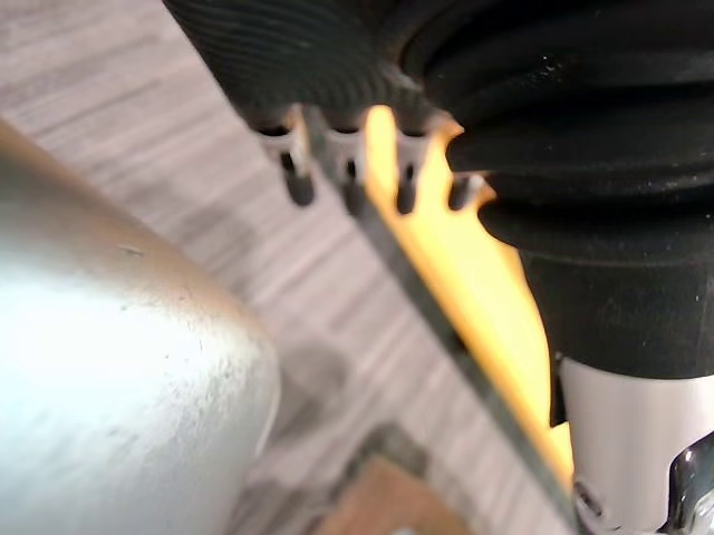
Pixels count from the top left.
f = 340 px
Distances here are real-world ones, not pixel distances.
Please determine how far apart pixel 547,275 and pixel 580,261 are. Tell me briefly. Approximately 0.015 m.
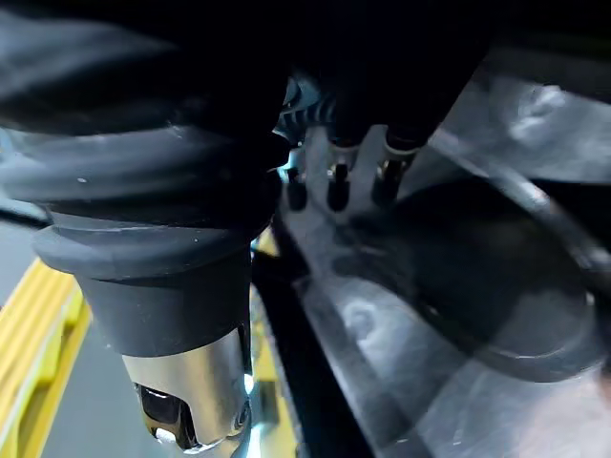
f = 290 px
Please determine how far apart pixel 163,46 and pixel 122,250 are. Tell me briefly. Approximately 0.039 m.
